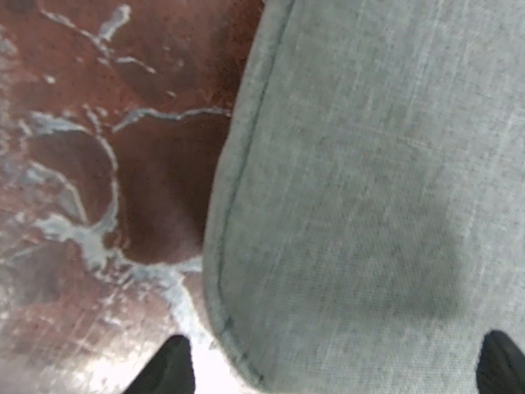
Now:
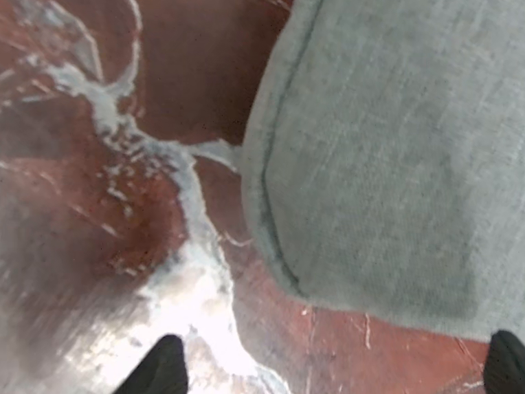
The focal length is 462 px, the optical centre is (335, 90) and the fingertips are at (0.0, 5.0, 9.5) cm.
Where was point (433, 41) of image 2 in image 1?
[367, 142]
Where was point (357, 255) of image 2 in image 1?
[316, 352]
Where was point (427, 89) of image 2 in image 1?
[368, 187]
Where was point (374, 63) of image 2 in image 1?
[310, 172]
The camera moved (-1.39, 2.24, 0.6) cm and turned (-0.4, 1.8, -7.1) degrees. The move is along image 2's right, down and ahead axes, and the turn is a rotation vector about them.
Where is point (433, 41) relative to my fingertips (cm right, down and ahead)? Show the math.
In image 1: (367, 142)
Lens distortion: small
Corrected for the turn = (367, 142) rotated by (0.4, -1.8, 7.1) degrees = (346, 141)
Parallax in y = 141 − 41 = 100 px
Pixels from centre = 141 − 90 = 51 px
Depth = (focal length × move down − pixels from centre × move ahead) ÷ parallax = (462 × 2.24 − 51 × 0.6) ÷ 100 = (1034.88 − 30.6) ÷ 100 = 1004.28 ÷ 100 = 10.0 cm
Right of the camera = (x − centre x) × depth ÷ focal length = (433 − 335) × 10.0 ÷ 462 = 2.1 cm
Down from the camera = (y − centre y) × depth ÷ focal length = (41 − 90) × 10.0 ÷ 462 = -1.1 cm
From the fingertips = (right, down, depth) − fingertips = (2.1, -1.1, 10.0) − (0.0, 5.0, 9.5) = (2.1, -6.1, 0.5) cm
Would closing now pinch that exact spot? no
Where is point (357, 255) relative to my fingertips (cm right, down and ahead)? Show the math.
In image 1: (316, 352)
Lens distortion: small
Corrected for the turn = (316, 352) rotated by (0.4, -1.8, 7.1) degrees = (270, 343)
Parallax in y = 343 − 255 = 88 px
Pixels from centre = 343 − 90 = 253 px
Depth = (focal length × move down − pixels from centre × move ahead) ÷ parallax = (462 × 2.24 − 253 × 0.6) ÷ 88 = (1034.88 − 151.8) ÷ 88 = 883.08 ÷ 88 = 10.0 cm
Right of the camera ≈ 0.5 cm
Down from the camera ≈ 3.3 cm
From the fingertips = (right, down, depth) − fingertips = (0.5, 3.3, 10.0) − (0.0, 5.0, 9.5) = (0.5, -1.7, 0.5) cm
Would closing now pinch that exact spot? maybe
